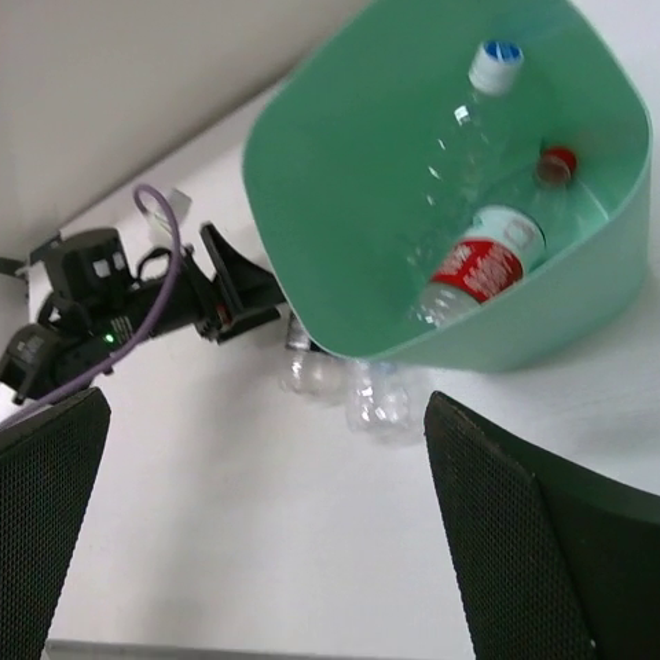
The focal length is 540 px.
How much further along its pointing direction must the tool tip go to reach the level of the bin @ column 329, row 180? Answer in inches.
~11.0 in

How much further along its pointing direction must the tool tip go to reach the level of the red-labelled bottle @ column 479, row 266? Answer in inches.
~8.5 in

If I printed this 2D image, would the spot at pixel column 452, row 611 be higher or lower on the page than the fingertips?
lower

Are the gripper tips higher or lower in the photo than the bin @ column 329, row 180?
lower

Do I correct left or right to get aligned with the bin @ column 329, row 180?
right

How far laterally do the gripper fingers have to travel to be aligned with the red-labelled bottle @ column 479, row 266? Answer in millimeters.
right by 148 mm

